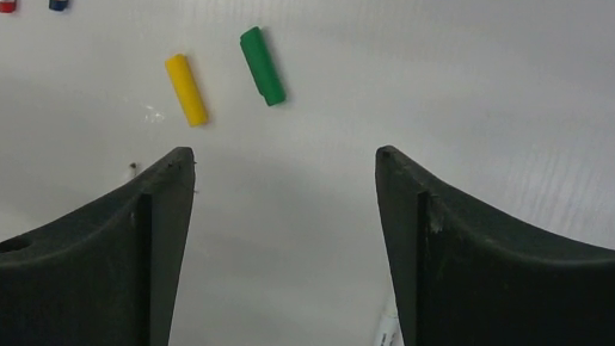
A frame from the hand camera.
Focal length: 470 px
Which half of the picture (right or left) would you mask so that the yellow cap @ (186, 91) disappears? left
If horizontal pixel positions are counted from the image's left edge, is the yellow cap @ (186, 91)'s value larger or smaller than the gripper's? smaller
